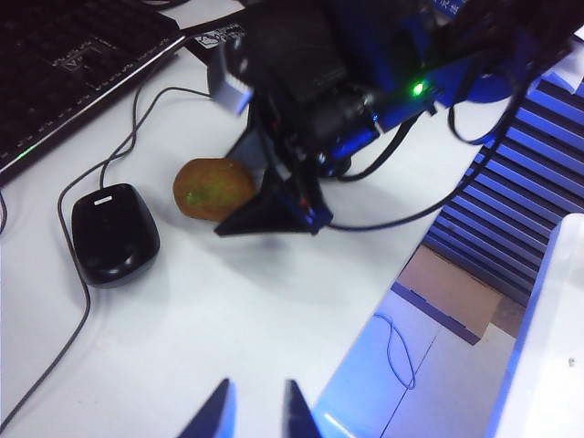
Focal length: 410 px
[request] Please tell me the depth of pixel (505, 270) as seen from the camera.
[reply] 1.197 m
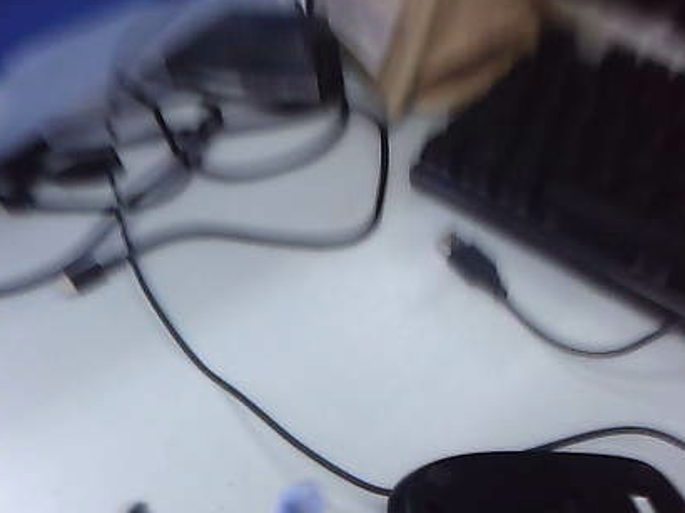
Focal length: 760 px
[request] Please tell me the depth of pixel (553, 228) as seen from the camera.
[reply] 0.361 m
